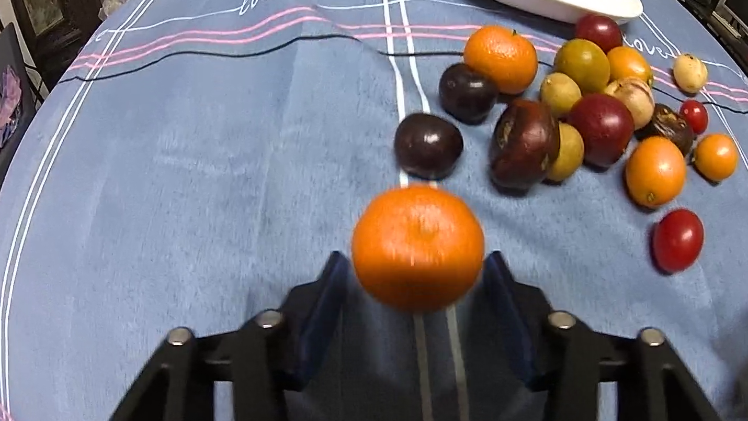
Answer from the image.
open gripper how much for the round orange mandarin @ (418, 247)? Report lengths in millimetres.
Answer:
The round orange mandarin @ (418, 247): about 43 millimetres.
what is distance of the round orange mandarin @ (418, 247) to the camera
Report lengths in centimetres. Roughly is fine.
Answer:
It's 9 centimetres away.
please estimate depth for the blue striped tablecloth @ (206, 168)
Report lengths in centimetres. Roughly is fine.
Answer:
14 centimetres from the camera.
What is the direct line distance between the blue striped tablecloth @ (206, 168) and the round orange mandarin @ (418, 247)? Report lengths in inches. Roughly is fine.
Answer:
Looks like 5 inches.
